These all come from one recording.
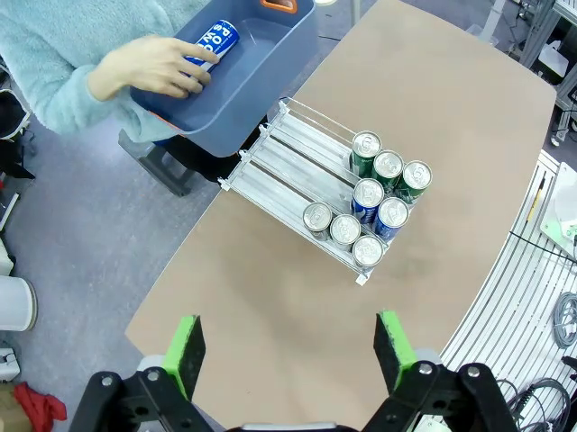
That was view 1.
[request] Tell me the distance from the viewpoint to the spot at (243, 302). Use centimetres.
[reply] 66.6
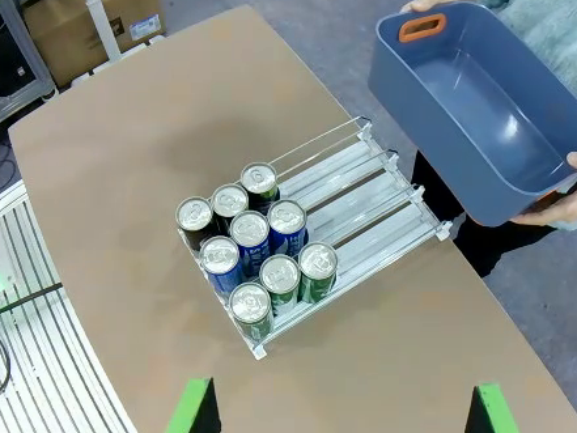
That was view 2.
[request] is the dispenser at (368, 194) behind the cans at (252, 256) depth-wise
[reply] yes
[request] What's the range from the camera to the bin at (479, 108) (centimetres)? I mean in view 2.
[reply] 60.8
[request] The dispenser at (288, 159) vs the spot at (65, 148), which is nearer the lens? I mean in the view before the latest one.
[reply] dispenser at (288, 159)
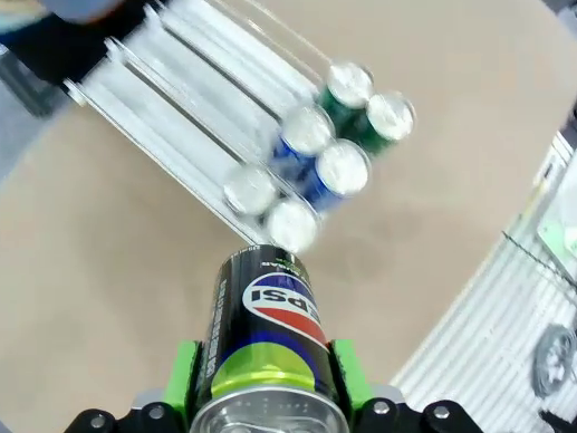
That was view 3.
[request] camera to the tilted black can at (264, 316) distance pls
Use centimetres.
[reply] 13.3
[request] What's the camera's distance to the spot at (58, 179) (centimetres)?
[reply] 48.3
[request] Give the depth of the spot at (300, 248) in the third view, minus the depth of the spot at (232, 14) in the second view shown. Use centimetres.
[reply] -60.7
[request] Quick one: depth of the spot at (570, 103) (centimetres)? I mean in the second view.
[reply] 51.4
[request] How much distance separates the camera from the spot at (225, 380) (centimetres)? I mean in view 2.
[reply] 67.0
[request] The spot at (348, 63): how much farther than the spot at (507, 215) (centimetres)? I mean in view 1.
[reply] 14.0
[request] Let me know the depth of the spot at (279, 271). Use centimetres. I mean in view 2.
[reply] 59.3
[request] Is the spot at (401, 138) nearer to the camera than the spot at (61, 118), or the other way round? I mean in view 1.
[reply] spot at (61, 118)
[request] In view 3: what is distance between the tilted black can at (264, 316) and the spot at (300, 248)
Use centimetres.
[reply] 25.1
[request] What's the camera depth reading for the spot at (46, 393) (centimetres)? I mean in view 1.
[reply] 158.2
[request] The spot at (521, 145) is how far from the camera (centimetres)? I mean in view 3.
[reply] 56.7
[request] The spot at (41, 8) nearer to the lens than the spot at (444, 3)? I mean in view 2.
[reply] no
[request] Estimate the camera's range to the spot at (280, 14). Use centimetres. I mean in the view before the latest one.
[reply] 219.3
